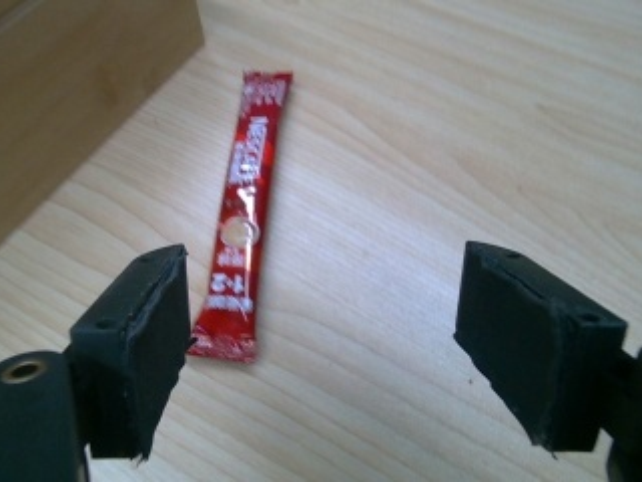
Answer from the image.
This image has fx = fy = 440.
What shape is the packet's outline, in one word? Rectangular
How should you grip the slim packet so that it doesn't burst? Gently, across its narrow width
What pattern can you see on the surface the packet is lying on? It has a pale wood-grain pattern of fine streaks.
Which is farther from the spot the photo was taken from, point (336,436) or point (95,159)? point (95,159)
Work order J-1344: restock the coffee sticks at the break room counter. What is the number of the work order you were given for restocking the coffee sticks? The work order number is J-1344.
